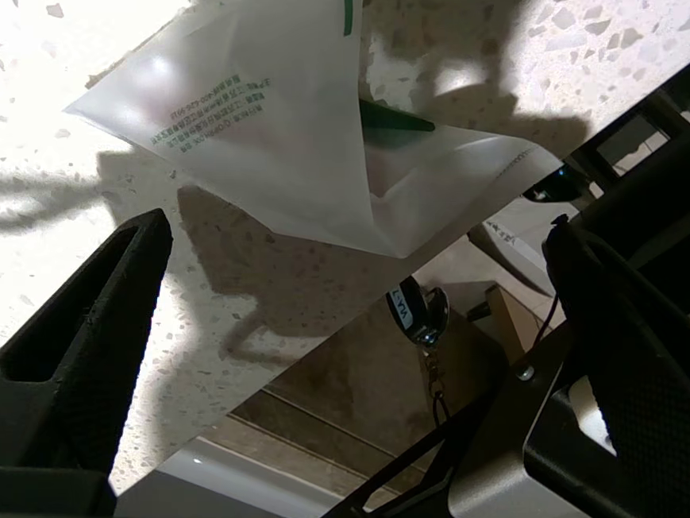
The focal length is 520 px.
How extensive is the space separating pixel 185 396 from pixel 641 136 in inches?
29.83

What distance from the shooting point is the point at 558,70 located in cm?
12.3

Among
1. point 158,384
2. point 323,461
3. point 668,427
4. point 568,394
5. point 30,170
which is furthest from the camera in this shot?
point 323,461

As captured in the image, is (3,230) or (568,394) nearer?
(3,230)

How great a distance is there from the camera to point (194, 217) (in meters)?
0.145

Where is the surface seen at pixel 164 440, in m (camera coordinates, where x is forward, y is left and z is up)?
(0.217, 0.077, -0.078)

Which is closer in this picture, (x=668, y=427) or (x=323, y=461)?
(x=668, y=427)

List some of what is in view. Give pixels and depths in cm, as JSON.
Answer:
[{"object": "speckled counter", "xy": [9, 230], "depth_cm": 14.5}]

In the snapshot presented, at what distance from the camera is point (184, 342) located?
177mm

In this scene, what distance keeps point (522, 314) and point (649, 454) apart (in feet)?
4.559

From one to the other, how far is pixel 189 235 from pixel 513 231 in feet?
2.899

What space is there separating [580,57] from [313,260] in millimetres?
86

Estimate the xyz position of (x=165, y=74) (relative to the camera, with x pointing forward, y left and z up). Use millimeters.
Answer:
(102, 36, 37)

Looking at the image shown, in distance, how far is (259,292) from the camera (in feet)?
0.538

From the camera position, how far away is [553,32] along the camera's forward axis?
0.117 m

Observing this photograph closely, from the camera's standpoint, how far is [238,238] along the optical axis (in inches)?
5.91

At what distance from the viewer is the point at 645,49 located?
0.396ft

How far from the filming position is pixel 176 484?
28.00 inches
